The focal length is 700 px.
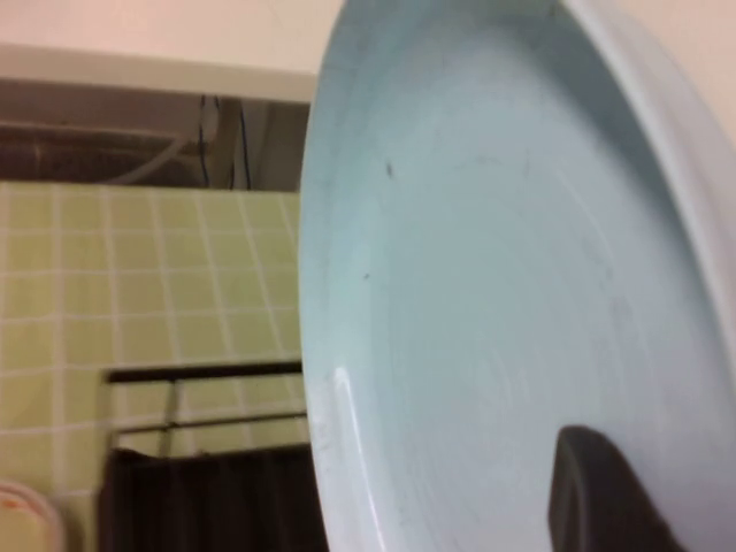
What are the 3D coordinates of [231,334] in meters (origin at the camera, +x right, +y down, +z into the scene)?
(-0.108, 0.035, 0.567)

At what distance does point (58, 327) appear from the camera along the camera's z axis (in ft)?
1.721

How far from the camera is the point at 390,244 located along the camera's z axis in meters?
0.228

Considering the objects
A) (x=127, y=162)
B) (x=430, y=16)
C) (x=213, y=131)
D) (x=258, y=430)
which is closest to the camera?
(x=430, y=16)

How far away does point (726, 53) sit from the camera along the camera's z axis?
42.1 centimetres

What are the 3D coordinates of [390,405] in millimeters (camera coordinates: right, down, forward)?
(9, 40, 242)

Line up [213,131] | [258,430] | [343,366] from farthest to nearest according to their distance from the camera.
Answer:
1. [213,131]
2. [258,430]
3. [343,366]

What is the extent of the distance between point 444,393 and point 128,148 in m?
1.661

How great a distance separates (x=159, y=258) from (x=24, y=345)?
13.7 cm

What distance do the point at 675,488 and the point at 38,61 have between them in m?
0.675

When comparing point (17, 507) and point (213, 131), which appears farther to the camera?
point (213, 131)

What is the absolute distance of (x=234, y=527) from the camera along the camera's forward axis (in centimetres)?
43.1

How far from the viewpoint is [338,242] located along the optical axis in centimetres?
24.2

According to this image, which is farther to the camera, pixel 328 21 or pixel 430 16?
pixel 328 21

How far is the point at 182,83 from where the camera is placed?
2.299ft

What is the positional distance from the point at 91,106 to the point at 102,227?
1.170 metres

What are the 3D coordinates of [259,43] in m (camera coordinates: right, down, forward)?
(-0.113, -0.265, 0.749)

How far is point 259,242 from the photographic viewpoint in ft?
2.140

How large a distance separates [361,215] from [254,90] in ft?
1.788

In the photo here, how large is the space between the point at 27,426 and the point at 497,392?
0.380 m

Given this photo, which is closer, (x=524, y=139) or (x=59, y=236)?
(x=524, y=139)

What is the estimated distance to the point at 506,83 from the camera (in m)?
0.159

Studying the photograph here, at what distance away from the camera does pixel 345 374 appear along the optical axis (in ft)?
0.820
